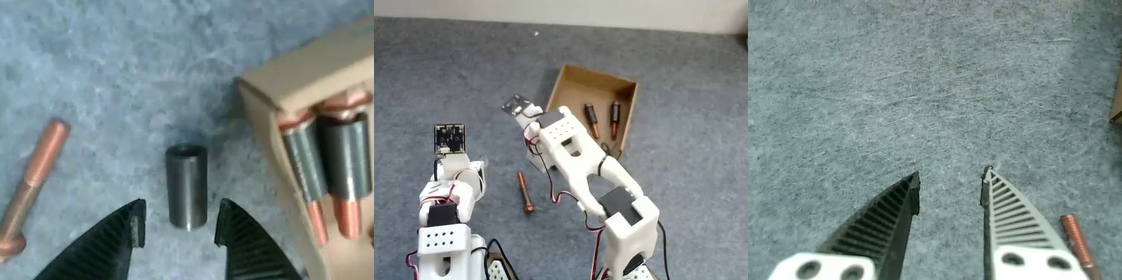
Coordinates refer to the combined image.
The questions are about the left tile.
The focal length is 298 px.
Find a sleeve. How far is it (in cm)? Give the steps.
Location: (186, 186)
Edge pixels: (186, 143), (186, 230)
Size in pixels = 230 − 143 = 87 px
True size ≈ 3.8 cm
Depth = focal length × true size / size in pixels = 298 × 3.8 / 87 = 13.0 cm
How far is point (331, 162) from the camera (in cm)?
12.1
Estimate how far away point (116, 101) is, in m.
0.126
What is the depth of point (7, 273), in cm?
16.0
